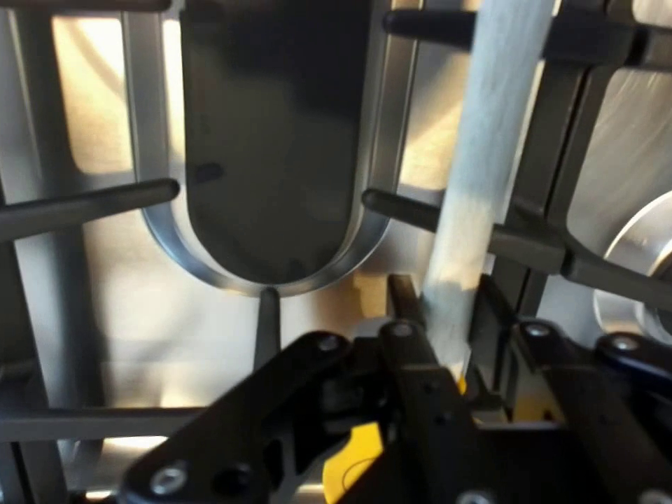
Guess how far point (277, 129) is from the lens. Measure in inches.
Approximately 8.1 inches
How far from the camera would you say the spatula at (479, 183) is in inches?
Approximately 5.3 inches
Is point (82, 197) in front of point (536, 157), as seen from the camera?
Yes
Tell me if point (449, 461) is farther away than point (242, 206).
No
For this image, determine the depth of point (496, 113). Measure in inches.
Approximately 5.0 inches
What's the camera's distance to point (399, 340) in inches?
Approximately 4.8 inches
